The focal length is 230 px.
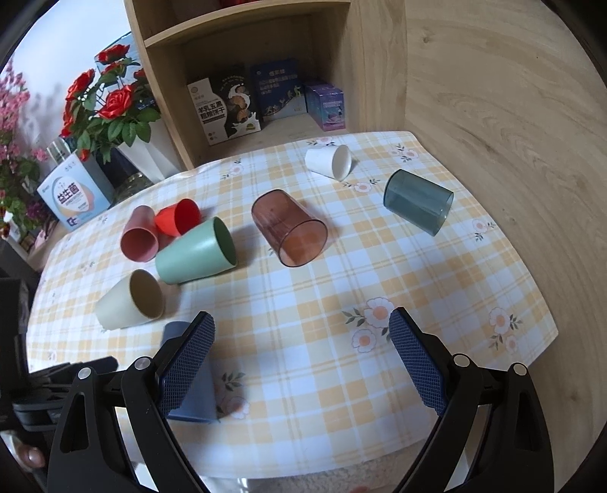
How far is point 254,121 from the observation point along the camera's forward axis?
0.628 m

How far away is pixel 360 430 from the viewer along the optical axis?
7.00 inches

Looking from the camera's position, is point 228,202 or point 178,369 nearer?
point 178,369

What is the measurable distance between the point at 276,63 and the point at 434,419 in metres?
0.874

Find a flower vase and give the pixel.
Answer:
[110, 114]

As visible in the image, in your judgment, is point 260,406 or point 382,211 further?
point 382,211

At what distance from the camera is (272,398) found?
0.694ft

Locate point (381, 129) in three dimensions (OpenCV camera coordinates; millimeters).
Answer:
(207, -310, 508)

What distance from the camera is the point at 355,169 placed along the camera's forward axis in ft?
1.398

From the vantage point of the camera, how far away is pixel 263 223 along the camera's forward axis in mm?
299

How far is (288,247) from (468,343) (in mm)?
252

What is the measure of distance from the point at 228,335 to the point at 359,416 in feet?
0.570

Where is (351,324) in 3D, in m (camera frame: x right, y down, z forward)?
(0.058, 0.081, 0.251)

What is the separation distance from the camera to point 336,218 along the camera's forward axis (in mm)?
352

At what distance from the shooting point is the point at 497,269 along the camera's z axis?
254 mm

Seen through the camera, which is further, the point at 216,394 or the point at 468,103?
the point at 468,103

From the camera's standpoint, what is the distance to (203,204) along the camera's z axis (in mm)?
424

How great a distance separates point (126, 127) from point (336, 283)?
483mm
